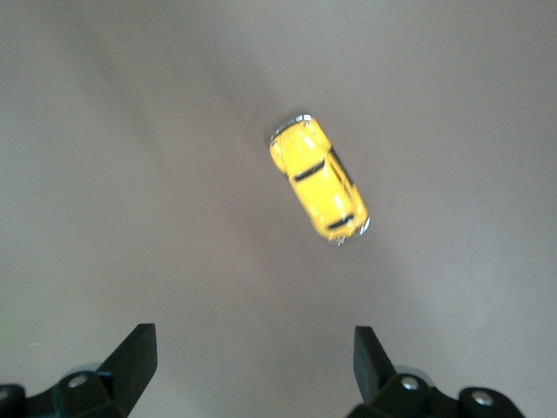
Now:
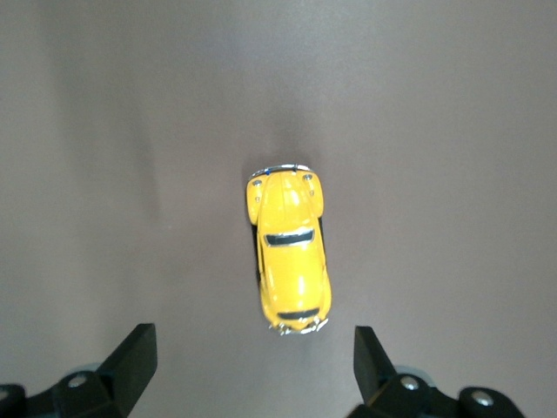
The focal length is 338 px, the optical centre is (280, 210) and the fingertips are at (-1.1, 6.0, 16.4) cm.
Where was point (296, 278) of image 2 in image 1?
[331, 198]
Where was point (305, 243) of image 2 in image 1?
[323, 170]
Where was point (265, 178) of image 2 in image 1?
[278, 137]
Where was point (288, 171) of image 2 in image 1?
[292, 125]
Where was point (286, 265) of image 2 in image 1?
[316, 191]
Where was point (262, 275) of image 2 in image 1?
[305, 208]
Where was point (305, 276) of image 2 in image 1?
[339, 194]
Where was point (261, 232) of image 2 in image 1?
[290, 176]
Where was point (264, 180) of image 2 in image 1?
[278, 139]
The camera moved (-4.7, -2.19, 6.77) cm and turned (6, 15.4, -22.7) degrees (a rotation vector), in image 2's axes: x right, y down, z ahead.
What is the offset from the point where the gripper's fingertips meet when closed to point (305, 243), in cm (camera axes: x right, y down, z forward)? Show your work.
In image 1: (323, 170)
Lens distortion: small
Corrected for the turn = (323, 170) rotated by (-6, -15.4, 22.7) degrees = (239, 207)
Disparity in x = 239 - 305 = -66 px
Pixels from centre = 239 - 280 = -41 px
Depth = (focal length * move right - pixels from centre * move ahead) / disparity = (338 * (-4.7) - (-41) * 6.77) / (-66) = (-1588.6 - (-277.57)) / (-66) = -1311.03 / (-66) = 19.9 cm
Right of the camera = (x - centre x) * depth / focal length = (305 - 280) * 19.9 / 338 = 1.5 cm
Down from the camera = (y - centre y) * depth / focal length = (243 - 210) * 19.9 / 338 = 1.9 cm
From the fingertips = (right, down, depth) - fingertips = (1.5, 1.9, 19.9) - (-1.1, 6.0, 16.4) = (2.6, -4.1, 3.5) cm
Is that point where the fingertips would close? no
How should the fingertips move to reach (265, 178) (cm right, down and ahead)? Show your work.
In image 1: (278, 137)
Lens distortion: small
Corrected for the turn = (278, 137) rotated by (-6, -15.4, 22.7) degrees = (210, 158)
Disparity in x = 210 - 265 = -55 px
Pixels from centre = 210 - 280 = -70 px
Depth = (focal length * move right - pixels from centre * move ahead) / disparity = (338 * (-4.7) - (-70) * 6.77) / (-55) = (-1588.6 - (-473.9)) / (-55) = -1114.7 / (-55) = 20.3 cm
Right of the camera = (x - centre x) * depth / focal length = (265 - 280) * 20.3 / 338 = -0.9 cm
Down from the camera = (y - centre y) * depth / focal length = (178 - 210) * 20.3 / 338 = -1.9 cm
From the fingertips = (right, down, depth) - fingertips = (-0.9, -1.9, 20.3) - (-1.1, 6.0, 16.4) = (0.2, -7.9, 3.9) cm
Is that point where the fingertips would close? no
